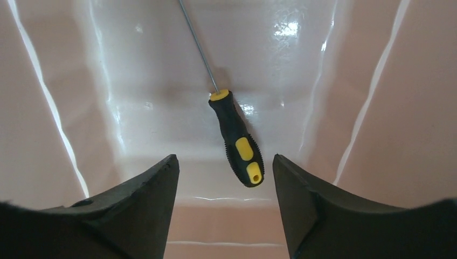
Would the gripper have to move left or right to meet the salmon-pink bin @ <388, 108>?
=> right
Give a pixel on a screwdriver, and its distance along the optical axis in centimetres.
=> <237, 141>, 16.6 cm
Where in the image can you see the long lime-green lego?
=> not in the image
